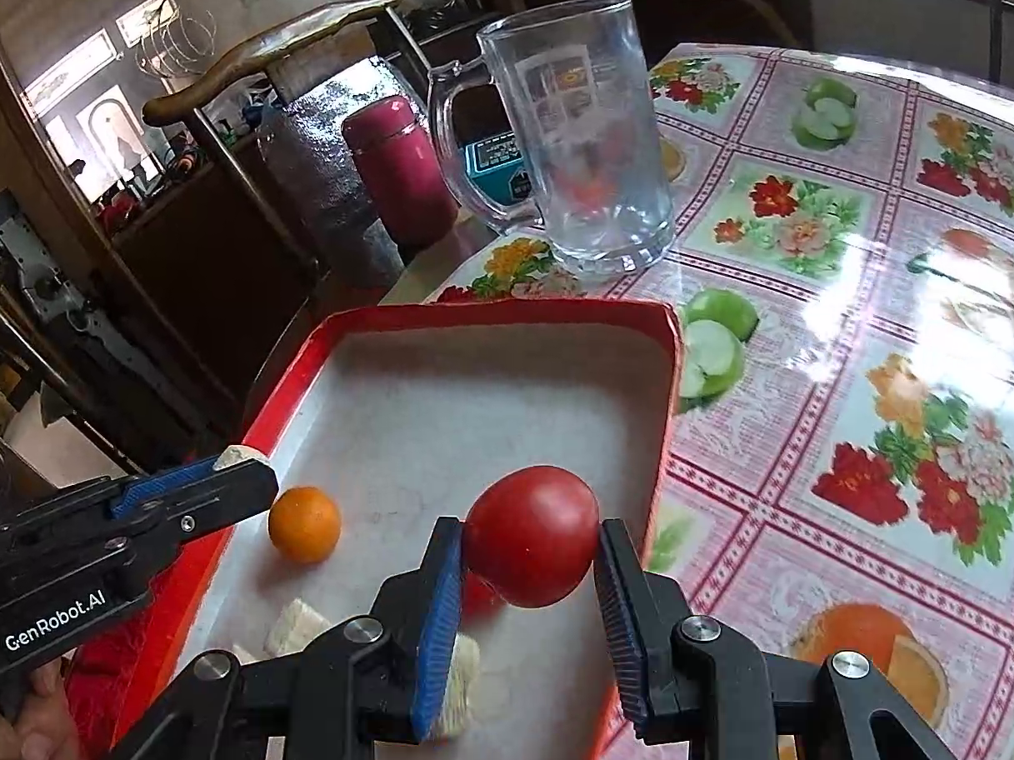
Looking at the picture, what's the actual width of the tomato @ column 529, row 532? 3.0 cm
